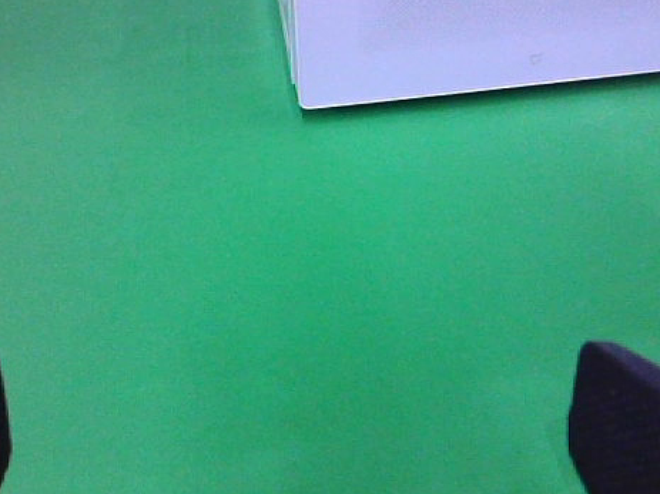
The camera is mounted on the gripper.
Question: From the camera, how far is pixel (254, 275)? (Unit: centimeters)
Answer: About 45.9 cm.

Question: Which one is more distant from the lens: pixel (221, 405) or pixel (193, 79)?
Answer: Pixel (193, 79).

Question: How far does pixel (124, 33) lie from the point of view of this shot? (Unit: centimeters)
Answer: About 63.4 cm.

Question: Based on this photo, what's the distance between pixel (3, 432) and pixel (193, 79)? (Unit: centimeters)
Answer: About 50.6 cm.

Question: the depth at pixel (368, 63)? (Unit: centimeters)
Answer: About 51.3 cm.

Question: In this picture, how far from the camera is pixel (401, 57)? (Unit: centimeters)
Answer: About 51.5 cm.

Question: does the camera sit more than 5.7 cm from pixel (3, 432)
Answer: Yes.

